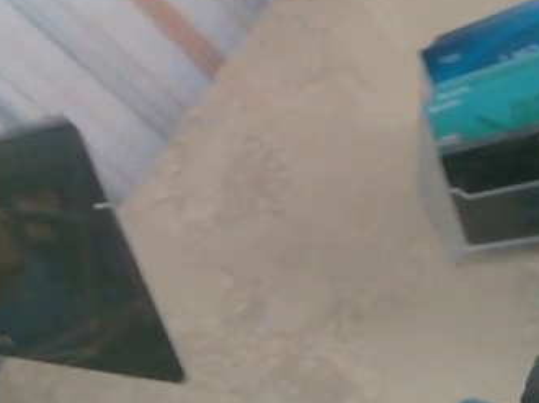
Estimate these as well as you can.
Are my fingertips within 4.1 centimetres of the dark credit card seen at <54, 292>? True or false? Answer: false
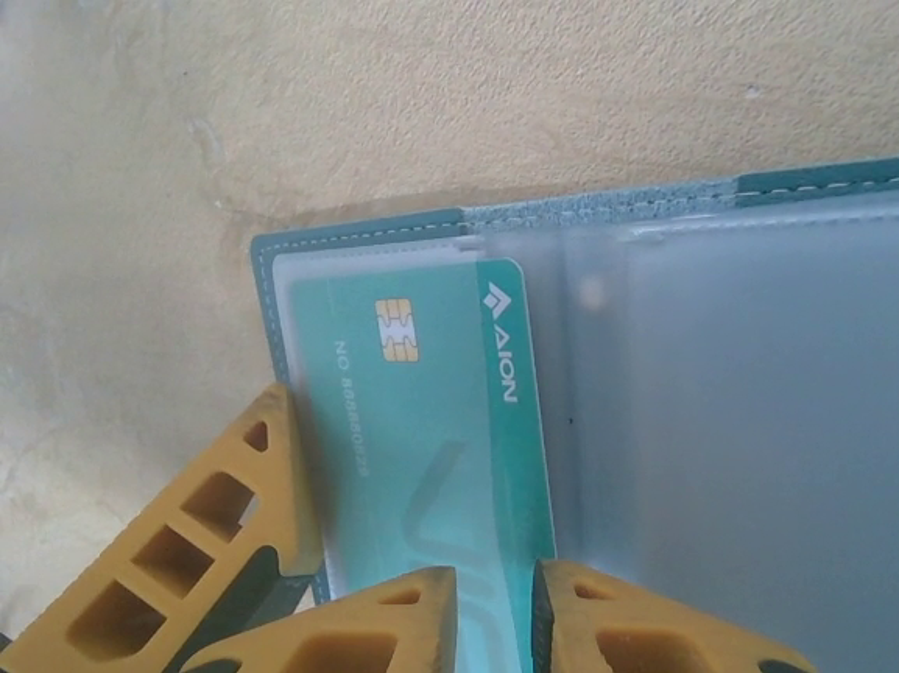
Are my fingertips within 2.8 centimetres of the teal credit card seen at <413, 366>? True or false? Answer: false
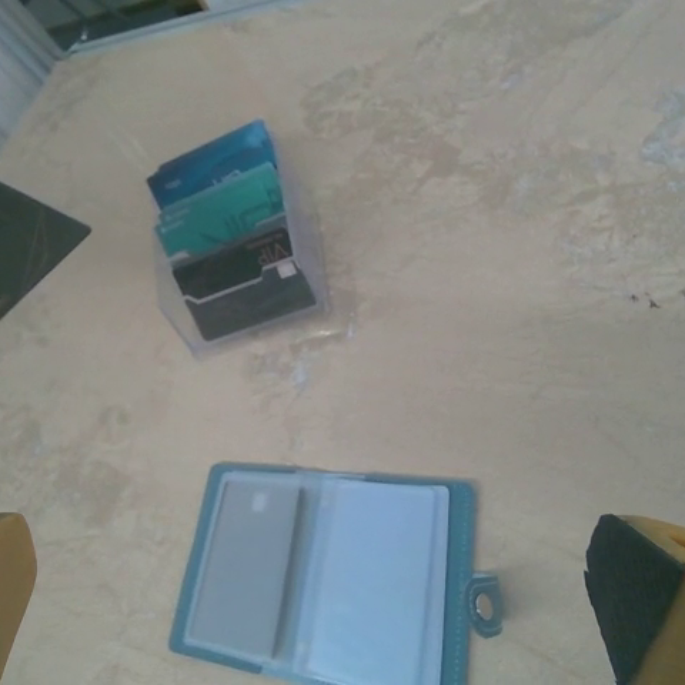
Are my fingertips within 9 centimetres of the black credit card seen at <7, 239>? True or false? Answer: false
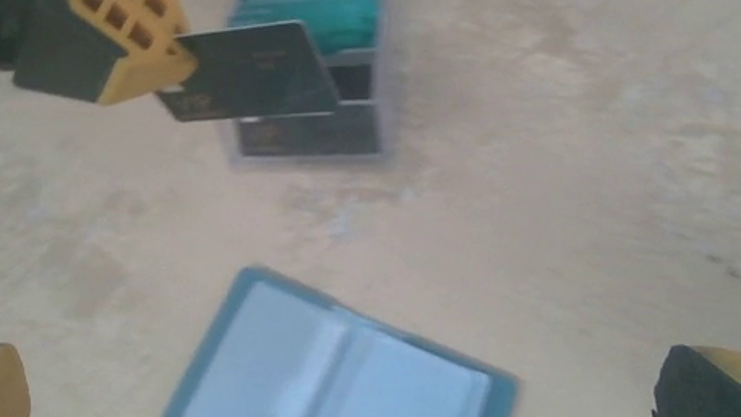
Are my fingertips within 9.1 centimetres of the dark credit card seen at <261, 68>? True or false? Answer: false
